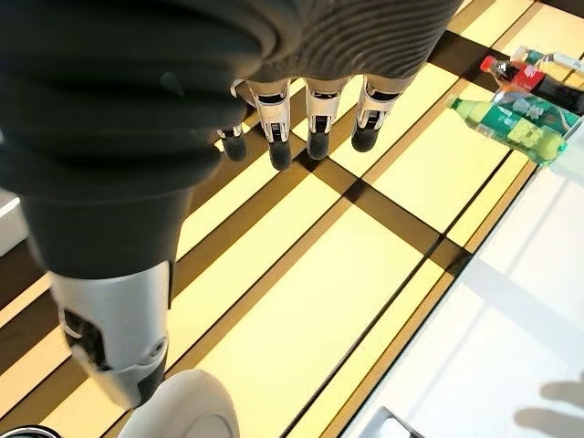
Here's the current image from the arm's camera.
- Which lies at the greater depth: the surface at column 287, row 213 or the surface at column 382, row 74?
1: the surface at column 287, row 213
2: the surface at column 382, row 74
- 1
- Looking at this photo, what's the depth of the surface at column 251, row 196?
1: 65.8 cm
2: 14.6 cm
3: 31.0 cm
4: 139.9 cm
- 1
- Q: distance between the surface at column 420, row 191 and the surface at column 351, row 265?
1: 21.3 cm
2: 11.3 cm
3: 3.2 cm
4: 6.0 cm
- 1
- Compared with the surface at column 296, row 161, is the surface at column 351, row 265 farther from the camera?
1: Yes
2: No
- 2
